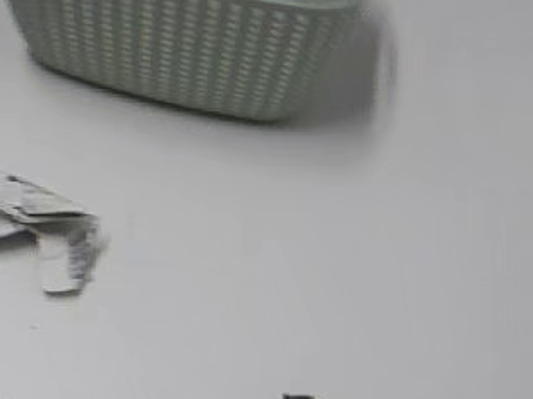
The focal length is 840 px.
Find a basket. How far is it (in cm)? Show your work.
Pixel: (199, 11)
Endpoints: (14, 16), (357, 16)
Size in the image = 357 − 14 = 343 px
Real size ≈ 18.5 cm
Depth = focal length × real size / size in the image = 840 × 18.5 / 343 = 45.3 cm
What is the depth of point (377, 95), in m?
0.51
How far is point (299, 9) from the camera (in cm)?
40.9
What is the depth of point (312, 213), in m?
0.45
